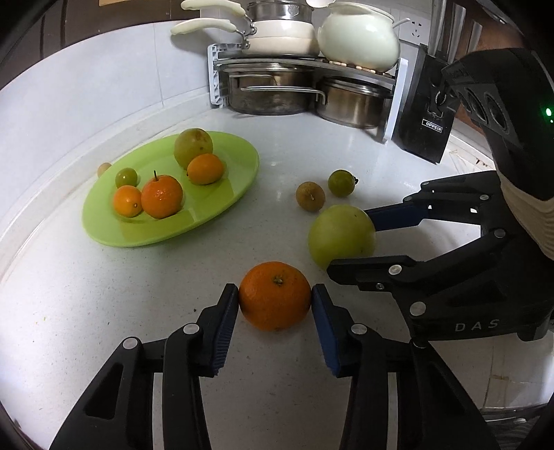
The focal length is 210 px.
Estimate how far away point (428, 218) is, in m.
0.122
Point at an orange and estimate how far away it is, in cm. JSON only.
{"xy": [274, 295], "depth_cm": 10.4}
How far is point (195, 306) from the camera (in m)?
0.131
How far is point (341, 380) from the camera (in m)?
0.101
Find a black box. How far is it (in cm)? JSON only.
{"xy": [424, 114], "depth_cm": 25.9}
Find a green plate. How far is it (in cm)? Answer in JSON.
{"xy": [222, 197], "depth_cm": 18.2}
